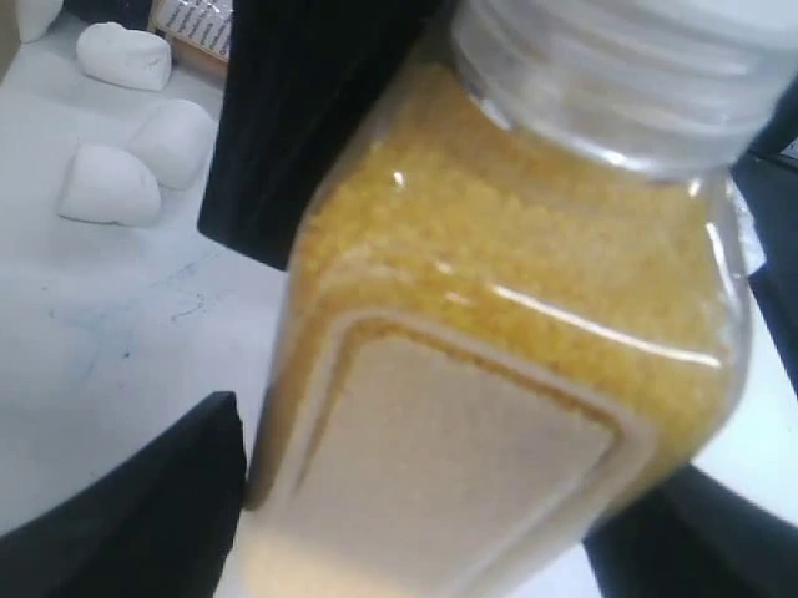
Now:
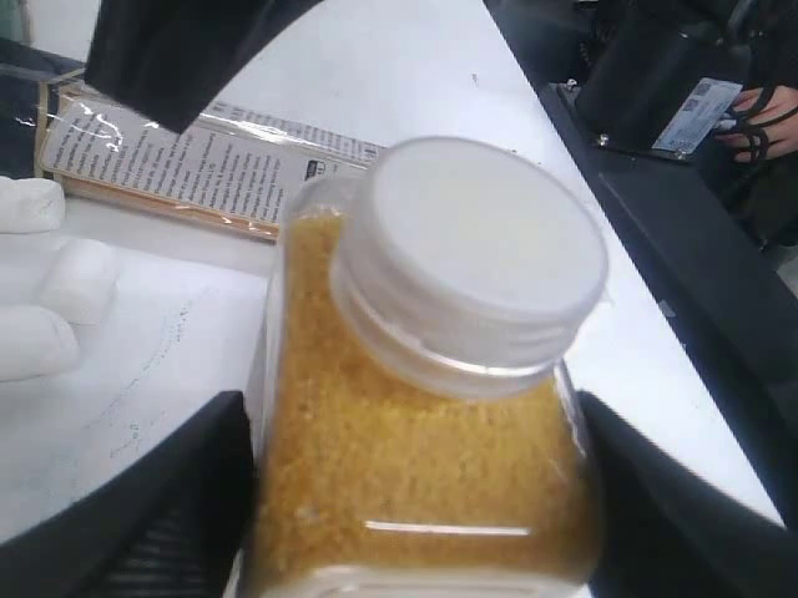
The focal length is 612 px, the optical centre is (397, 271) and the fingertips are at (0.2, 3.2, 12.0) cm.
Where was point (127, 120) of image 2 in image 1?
out of view
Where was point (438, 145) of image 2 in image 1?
out of view
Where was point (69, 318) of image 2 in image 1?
[156, 175]
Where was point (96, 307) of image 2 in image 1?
[184, 171]
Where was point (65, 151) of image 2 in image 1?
[181, 12]
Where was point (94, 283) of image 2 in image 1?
[186, 145]
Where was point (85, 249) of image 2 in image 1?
[183, 110]
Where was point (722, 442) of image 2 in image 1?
out of view
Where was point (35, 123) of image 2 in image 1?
out of view
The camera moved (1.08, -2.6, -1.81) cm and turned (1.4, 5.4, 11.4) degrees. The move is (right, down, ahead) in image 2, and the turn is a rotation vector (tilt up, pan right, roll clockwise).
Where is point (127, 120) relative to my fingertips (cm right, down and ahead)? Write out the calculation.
In image 1: out of view, so can't triangulate
Estimated depth ≈ 27.7 cm
Right of the camera = (x − centre x) × depth / focal length = (127 − 397) × 27.7 / 612 = -12.2 cm
Down from the camera = (y − centre y) × depth / focal length = (120 − 271) × 27.7 / 612 = -6.8 cm
From the fingertips = (right, down, depth) − fingertips = (-12.2, -6.8, 27.7) − (0.2, 3.2, 12.0) = (-12.4, -10.0, 15.7) cm
Between the fingers? no
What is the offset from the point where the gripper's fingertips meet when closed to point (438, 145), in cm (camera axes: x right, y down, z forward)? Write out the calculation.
In image 1: out of view, so can't triangulate
Estimated depth ≈ 10.2 cm
Right of the camera = (x − centre x) × depth / focal length = (438 − 397) × 10.2 / 612 = 0.7 cm
Down from the camera = (y − centre y) × depth / focal length = (145 − 271) × 10.2 / 612 = -2.1 cm
From the fingertips = (right, down, depth) − fingertips = (0.7, -2.1, 10.2) − (0.2, 3.2, 12.0) = (0.5, -5.3, -1.8) cm
Between the fingers? no
